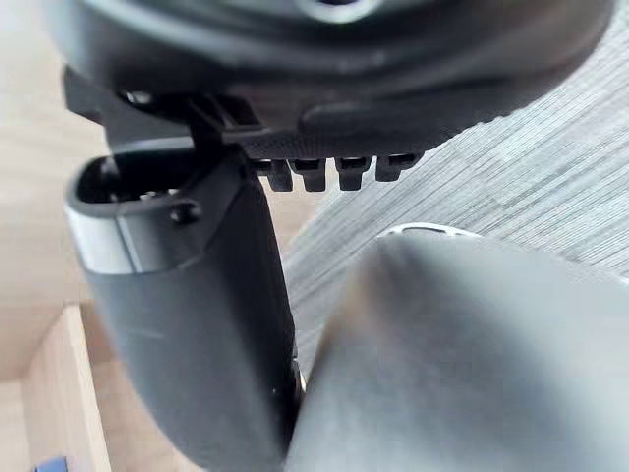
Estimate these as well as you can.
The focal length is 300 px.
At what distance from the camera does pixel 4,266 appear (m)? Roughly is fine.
approximately 0.38 m
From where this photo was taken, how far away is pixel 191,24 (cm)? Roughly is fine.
approximately 4 cm
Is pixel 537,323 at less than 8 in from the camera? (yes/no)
yes
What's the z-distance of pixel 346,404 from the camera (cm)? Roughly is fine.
approximately 7 cm
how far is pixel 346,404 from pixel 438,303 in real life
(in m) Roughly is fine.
approximately 0.04 m
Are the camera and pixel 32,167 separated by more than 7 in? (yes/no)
yes
